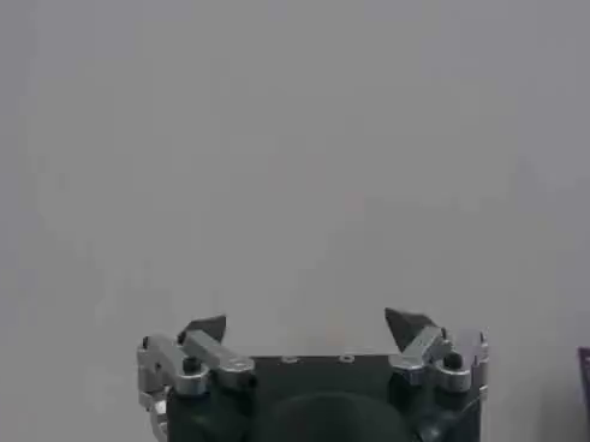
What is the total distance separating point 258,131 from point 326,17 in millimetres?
225

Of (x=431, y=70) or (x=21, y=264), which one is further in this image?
(x=431, y=70)

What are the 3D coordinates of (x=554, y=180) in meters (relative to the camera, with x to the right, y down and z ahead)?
(0.443, -0.069, 0.670)

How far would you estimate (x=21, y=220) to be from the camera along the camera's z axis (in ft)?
1.964

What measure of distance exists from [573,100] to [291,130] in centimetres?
49.5

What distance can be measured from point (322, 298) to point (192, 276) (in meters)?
0.206

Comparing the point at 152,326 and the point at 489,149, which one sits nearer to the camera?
the point at 152,326

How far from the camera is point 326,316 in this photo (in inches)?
24.31

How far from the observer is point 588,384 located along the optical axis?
0.595 metres

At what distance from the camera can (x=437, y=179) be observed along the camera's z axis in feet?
2.167

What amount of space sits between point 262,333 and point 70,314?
0.965 feet

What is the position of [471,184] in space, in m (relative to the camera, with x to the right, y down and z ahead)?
(0.298, -0.062, 0.664)

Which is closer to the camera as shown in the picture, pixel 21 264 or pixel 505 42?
pixel 21 264

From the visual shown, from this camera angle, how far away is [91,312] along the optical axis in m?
0.588

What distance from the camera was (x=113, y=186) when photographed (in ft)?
2.014

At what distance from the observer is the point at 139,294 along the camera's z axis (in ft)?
1.957

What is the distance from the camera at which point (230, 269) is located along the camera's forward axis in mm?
613

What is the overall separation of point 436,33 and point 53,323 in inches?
30.52

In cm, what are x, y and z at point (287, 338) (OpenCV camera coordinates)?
(-1.2, 18.2, 60.8)

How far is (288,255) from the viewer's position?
62.4 centimetres

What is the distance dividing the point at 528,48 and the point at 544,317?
1.508ft
